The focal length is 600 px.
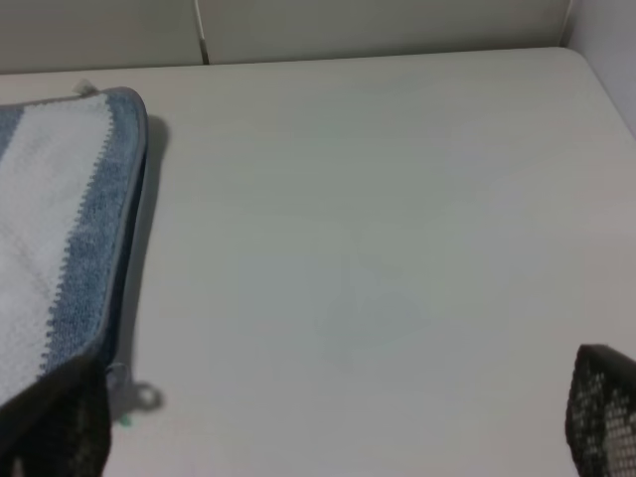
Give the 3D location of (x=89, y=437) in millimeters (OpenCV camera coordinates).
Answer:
(-45, 39, 120)

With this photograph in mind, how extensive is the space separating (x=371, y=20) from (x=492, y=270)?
0.342m

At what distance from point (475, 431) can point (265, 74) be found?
43.2 centimetres

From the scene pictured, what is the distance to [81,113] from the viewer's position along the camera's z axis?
571mm

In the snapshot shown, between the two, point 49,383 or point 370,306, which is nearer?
point 49,383

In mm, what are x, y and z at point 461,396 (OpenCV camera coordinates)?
(93, 102, 398)

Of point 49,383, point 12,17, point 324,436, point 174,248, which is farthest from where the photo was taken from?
point 12,17

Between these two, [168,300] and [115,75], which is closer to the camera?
[168,300]

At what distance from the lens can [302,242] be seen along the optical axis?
0.491m

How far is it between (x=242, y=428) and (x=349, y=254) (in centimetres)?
16.1

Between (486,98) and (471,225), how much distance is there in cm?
17.9

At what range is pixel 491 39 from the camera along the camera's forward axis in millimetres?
702

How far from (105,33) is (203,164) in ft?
0.700

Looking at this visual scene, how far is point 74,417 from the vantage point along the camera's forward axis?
0.114 metres

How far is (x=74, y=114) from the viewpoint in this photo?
574 mm

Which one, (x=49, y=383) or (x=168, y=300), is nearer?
(x=49, y=383)

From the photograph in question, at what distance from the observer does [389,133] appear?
0.582 meters

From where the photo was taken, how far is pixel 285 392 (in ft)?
1.323

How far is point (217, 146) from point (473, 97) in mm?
263

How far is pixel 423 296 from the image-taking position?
0.452 m

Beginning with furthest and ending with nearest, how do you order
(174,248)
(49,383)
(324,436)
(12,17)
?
(12,17) → (174,248) → (324,436) → (49,383)

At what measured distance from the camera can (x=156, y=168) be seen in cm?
55.6

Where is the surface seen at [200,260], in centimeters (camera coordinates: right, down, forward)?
(-9.5, 1.7, 48.1)
